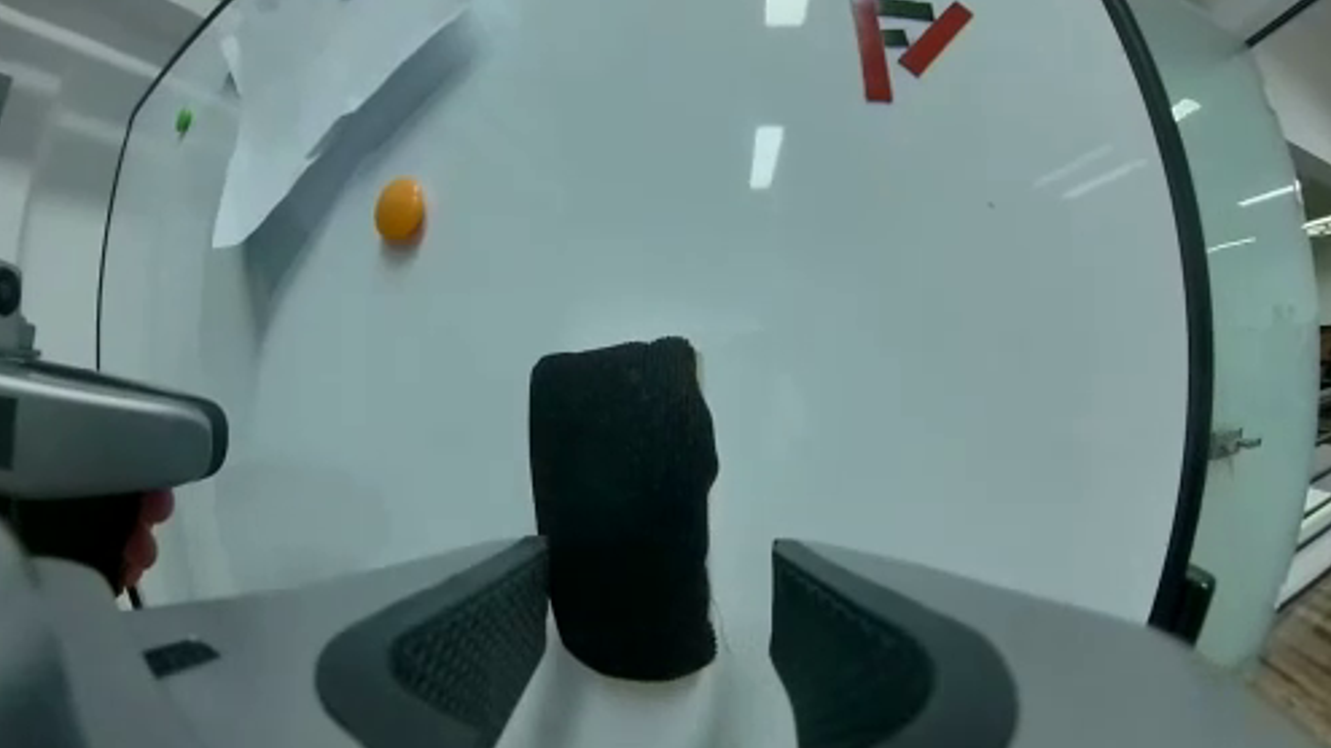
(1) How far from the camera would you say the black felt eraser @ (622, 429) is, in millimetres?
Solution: 110 millimetres
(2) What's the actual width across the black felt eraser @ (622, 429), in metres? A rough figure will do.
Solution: 0.05 metres
